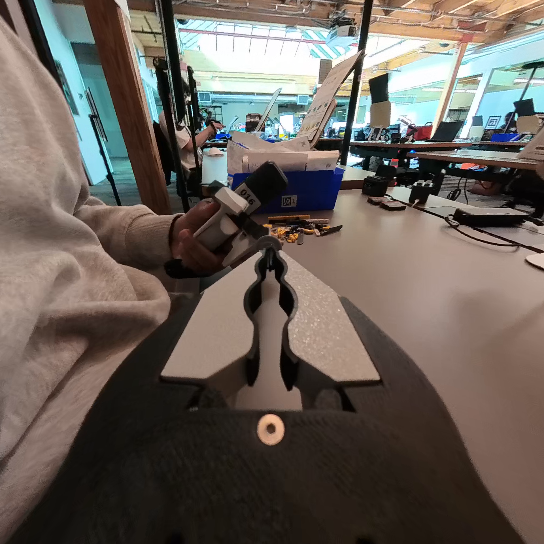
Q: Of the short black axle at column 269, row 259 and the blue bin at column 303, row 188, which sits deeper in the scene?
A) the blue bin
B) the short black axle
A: A)
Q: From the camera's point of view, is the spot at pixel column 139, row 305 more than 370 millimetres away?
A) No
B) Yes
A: A)
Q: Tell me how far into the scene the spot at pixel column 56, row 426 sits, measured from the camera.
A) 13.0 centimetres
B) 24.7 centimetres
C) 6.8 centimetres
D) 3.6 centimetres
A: A)
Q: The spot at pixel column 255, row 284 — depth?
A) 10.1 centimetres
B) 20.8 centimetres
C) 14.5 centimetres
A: A)
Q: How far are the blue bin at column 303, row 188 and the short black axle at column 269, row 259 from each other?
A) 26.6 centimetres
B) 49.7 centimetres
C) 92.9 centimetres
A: B)
